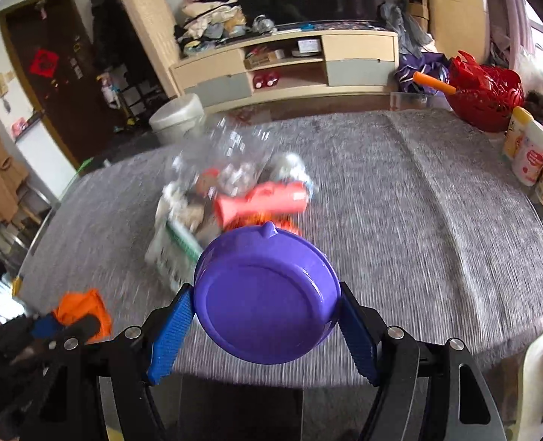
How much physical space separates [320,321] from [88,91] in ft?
8.78

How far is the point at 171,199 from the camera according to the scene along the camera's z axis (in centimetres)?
26.8

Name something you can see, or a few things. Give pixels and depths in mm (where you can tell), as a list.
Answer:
- round purple lid (265, 295): 95 mm
- red basket (484, 94)
- pink tube (263, 203): 218 mm

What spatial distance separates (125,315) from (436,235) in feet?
1.16

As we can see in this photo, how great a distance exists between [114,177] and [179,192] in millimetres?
277

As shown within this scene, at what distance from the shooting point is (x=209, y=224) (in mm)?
270

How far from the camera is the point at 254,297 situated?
9.5cm

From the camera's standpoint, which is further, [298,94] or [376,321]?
[298,94]

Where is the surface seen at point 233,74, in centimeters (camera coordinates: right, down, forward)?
(-23.7, -95.7, 128.4)

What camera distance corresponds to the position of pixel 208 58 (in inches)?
46.91

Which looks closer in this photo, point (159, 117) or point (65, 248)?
point (65, 248)

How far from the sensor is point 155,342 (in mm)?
67

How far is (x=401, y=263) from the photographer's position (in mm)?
191

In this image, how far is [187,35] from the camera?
1.22 metres

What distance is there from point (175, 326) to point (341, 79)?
1565mm

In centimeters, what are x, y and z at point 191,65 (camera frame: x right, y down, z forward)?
(-51.3, -103.3, 122.0)

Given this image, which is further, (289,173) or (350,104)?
(350,104)

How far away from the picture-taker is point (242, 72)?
4.180 ft
